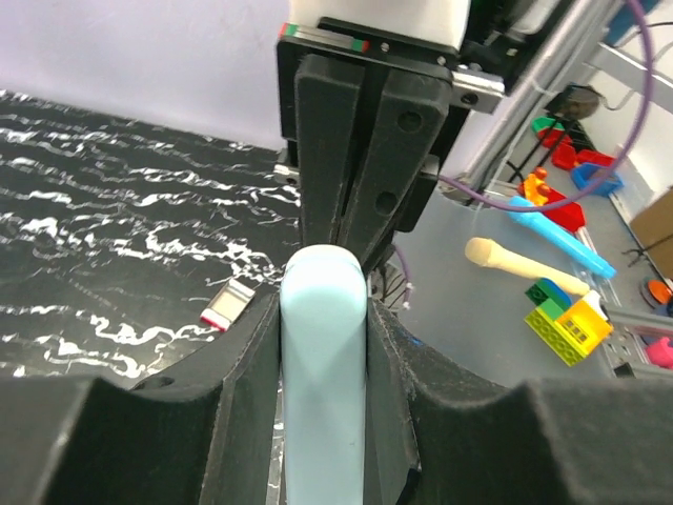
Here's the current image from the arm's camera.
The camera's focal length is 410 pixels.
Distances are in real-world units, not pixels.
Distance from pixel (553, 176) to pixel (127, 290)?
~256.6 cm
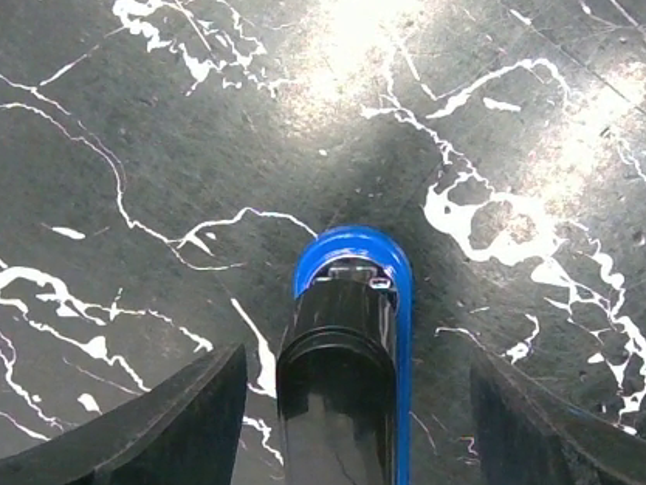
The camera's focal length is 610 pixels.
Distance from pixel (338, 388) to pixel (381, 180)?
~7.8 cm
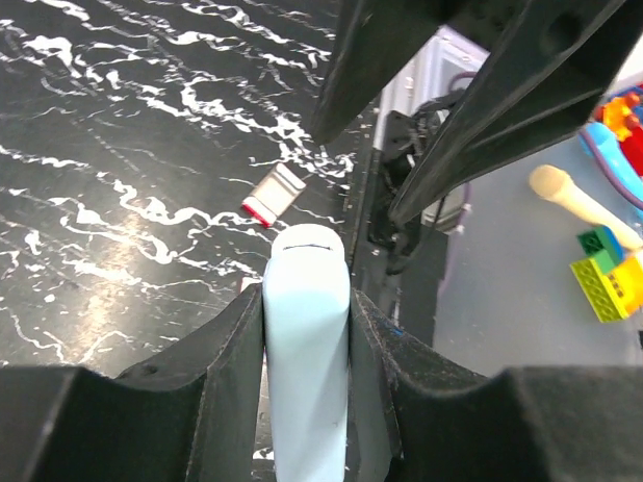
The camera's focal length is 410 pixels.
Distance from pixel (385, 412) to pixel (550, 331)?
~58.8 cm
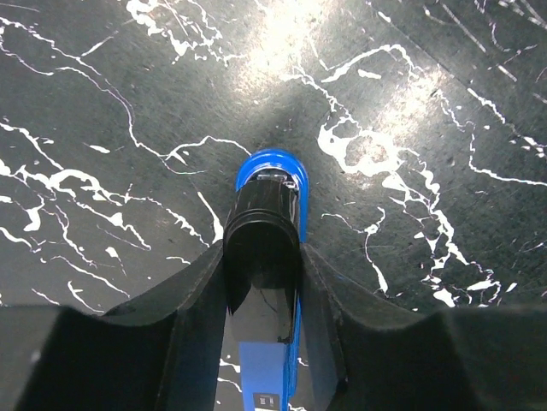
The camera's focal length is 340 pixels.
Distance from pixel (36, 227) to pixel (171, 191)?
~8.6 cm
